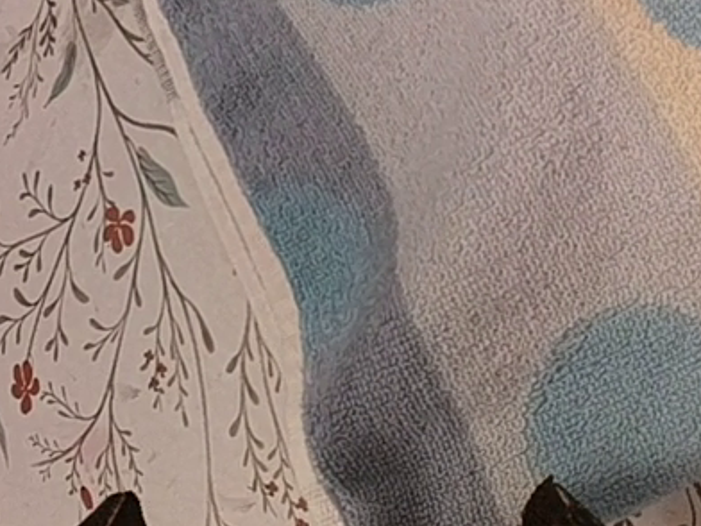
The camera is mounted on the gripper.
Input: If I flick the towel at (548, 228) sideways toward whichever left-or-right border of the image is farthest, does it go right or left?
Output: left
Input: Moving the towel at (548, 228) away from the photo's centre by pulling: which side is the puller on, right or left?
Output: right
